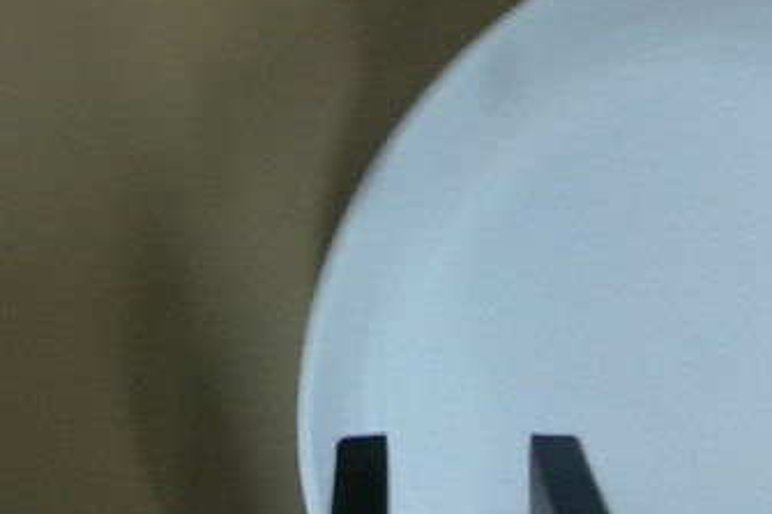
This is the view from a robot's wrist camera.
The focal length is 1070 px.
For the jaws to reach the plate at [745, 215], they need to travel 7.5 cm to the right, 2.4 cm up and 9.7 cm forward.
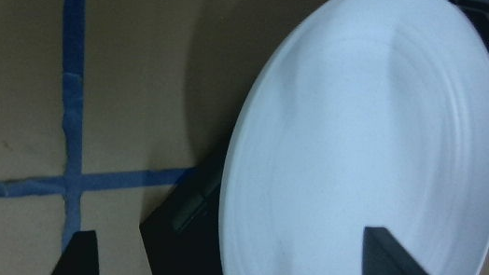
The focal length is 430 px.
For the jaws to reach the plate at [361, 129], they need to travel 8.1 cm to the right, 2.4 cm up and 8.4 cm forward.
